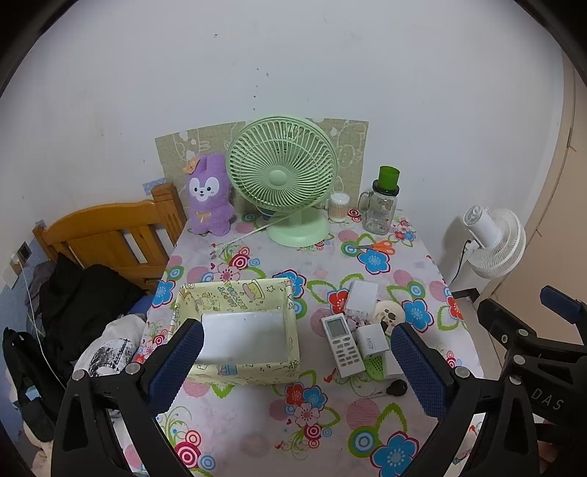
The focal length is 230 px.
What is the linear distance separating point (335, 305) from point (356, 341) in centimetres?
9.1

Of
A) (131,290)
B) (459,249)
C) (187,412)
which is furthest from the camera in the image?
(459,249)

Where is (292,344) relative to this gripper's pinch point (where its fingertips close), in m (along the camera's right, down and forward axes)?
(-0.003, 0.087, 0.164)

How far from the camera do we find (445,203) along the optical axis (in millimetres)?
708

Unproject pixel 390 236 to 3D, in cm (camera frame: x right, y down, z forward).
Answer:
(27.1, -5.5, 60.1)

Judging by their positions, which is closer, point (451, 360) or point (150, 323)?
point (451, 360)

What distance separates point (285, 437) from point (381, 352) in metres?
0.215

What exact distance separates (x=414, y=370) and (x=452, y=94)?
762 mm

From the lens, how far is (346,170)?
61.8 centimetres

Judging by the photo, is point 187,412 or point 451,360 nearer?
point 187,412

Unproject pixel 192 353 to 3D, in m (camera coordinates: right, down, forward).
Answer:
(-0.052, 0.049, 0.098)

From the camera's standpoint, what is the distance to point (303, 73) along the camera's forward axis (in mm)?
418

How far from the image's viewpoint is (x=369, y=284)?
17.57 inches

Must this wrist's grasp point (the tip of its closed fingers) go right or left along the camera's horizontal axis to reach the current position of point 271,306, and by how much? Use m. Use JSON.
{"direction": "left", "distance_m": 0.044}

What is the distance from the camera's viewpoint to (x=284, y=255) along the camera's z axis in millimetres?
554

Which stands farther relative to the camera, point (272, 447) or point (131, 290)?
point (131, 290)

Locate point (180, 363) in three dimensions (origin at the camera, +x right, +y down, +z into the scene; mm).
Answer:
(-52, 49, 85)

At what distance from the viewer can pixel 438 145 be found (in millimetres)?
550

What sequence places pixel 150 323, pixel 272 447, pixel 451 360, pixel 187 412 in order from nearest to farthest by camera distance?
pixel 272 447
pixel 187 412
pixel 451 360
pixel 150 323

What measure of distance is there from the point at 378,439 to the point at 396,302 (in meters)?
0.282

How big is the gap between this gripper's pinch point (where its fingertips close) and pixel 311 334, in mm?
296

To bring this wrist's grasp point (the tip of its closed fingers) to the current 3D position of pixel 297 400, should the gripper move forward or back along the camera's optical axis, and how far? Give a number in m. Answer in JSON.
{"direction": "forward", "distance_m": 0.184}

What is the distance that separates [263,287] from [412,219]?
2.128 ft

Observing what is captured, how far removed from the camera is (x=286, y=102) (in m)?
0.474

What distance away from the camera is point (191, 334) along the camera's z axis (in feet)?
0.327

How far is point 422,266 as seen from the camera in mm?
517

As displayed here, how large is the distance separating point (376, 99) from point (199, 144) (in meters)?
0.496
